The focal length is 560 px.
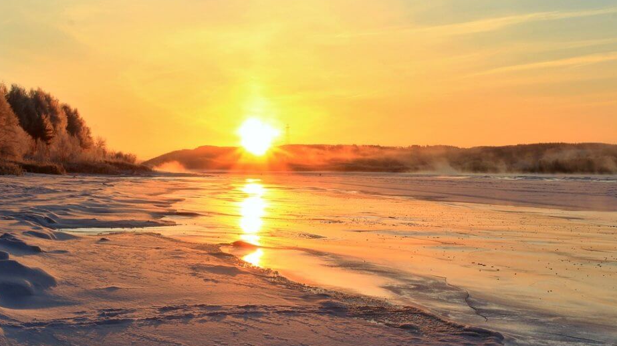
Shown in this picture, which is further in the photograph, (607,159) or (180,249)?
(607,159)

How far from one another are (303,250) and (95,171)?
28.8 m

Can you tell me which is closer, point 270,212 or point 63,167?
point 270,212

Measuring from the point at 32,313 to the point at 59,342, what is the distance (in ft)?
1.94

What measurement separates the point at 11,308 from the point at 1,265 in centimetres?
95

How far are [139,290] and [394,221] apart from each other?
7.58m

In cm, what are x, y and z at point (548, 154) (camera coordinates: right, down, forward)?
(3400, -263, 8086)

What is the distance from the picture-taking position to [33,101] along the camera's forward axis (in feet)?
120

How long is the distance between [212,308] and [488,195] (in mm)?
18515

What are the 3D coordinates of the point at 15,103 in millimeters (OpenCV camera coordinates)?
(-18727, -4452, 34960)

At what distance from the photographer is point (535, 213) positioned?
13707 millimetres

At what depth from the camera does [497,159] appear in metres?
80.3

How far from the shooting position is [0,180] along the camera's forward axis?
15.8 metres

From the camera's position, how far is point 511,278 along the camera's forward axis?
5.78 metres

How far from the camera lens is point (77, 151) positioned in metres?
34.4

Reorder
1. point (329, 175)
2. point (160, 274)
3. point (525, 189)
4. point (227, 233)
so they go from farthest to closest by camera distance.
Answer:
1. point (329, 175)
2. point (525, 189)
3. point (227, 233)
4. point (160, 274)

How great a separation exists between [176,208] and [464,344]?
10.2m

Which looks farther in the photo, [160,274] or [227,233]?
[227,233]

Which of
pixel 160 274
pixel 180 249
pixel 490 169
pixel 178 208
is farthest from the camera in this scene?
pixel 490 169

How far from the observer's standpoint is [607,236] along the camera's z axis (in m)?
9.51

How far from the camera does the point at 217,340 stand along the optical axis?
3.29 m

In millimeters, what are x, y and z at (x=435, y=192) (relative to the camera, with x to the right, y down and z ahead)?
(5120, 793, 22879)

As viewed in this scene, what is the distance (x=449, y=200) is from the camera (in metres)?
18.1
